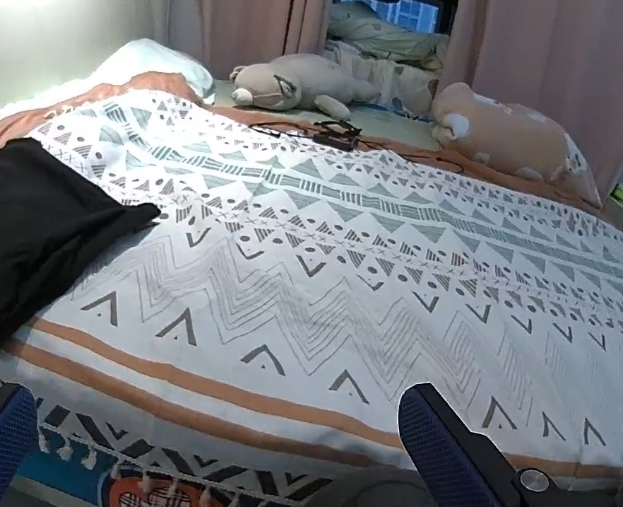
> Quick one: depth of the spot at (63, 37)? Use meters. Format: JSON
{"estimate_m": 0.985}
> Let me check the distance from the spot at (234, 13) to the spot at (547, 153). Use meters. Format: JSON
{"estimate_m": 1.342}
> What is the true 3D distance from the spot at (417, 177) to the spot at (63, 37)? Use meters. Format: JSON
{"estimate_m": 1.042}
